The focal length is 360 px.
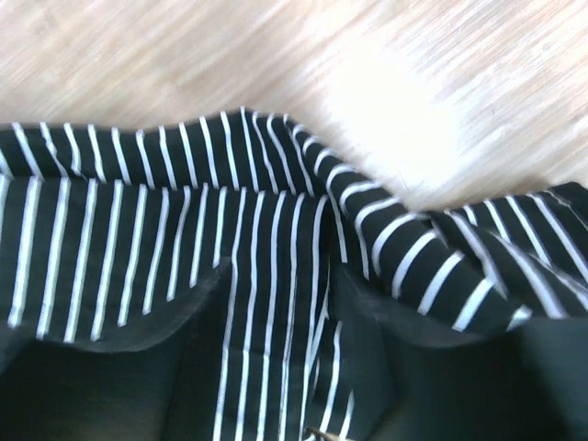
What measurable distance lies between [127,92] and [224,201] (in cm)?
6.5

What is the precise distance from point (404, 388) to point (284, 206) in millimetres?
112

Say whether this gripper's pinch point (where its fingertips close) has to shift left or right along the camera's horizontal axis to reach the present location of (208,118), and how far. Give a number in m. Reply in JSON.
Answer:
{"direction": "left", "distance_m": 0.036}

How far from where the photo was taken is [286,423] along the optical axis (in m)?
0.17

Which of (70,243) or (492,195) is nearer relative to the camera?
(70,243)

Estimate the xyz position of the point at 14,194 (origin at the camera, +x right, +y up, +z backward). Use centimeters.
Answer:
(-11.9, 1.2, -15.1)

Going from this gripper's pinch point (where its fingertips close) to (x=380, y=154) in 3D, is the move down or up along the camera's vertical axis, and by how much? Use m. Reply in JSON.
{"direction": "up", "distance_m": 0.051}

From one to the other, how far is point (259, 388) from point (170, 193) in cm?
10.1

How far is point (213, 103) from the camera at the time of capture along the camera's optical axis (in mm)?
165

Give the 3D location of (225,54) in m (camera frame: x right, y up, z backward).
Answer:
(-0.031, 0.075, -0.161)

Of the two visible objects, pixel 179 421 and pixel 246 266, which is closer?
pixel 179 421

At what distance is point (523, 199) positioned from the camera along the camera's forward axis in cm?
16.8

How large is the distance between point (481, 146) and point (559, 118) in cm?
4.1

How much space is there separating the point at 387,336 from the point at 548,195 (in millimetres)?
139

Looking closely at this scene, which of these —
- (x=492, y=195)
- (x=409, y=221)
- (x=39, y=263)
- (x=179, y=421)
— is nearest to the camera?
(x=179, y=421)

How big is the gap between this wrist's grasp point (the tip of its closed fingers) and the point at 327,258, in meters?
0.03

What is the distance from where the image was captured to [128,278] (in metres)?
0.16

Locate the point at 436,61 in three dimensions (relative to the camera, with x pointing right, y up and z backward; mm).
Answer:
(67, 76, -168)

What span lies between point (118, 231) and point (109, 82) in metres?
0.07

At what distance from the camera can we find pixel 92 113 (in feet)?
0.53

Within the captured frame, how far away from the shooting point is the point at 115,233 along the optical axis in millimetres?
161

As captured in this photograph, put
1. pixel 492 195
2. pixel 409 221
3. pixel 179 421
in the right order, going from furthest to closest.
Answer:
pixel 492 195 → pixel 409 221 → pixel 179 421

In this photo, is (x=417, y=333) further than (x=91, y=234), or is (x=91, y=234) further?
(x=91, y=234)

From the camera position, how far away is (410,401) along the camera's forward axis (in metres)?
0.06

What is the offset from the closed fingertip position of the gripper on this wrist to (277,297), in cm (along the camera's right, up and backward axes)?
(-0.4, -1.6, -1.7)

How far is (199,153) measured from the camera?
0.17 metres

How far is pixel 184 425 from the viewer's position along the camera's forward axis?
74 mm
